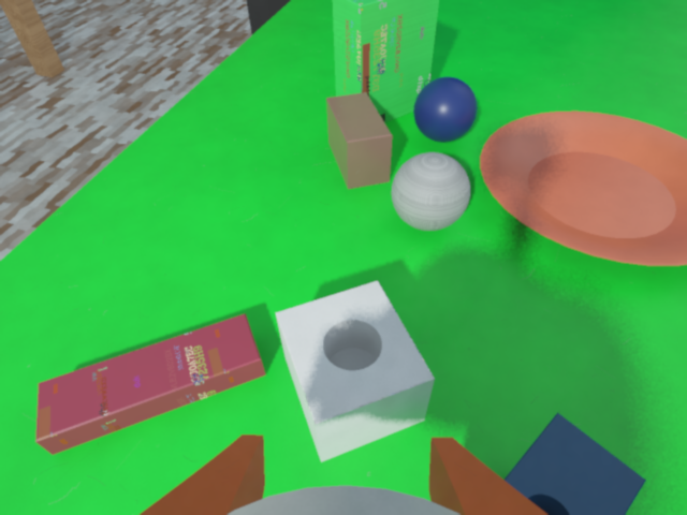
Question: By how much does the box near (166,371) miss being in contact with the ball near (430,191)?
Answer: 5.2 inches.

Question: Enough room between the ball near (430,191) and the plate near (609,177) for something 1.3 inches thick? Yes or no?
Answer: No.

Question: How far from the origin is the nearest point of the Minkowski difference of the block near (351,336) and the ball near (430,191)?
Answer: 3.2 inches.

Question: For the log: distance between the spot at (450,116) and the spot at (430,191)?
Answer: 4.6 inches.

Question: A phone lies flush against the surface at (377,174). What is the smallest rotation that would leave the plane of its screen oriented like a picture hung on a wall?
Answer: 0 deg.

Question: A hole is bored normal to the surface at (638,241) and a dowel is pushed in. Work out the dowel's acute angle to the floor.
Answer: 69 deg.

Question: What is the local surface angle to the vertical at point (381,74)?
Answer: 0 deg.

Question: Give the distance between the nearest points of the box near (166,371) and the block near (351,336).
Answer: 0.5 inches.

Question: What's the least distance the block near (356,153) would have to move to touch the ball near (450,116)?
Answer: 1.6 inches.

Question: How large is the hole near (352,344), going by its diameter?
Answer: 1.2 inches.

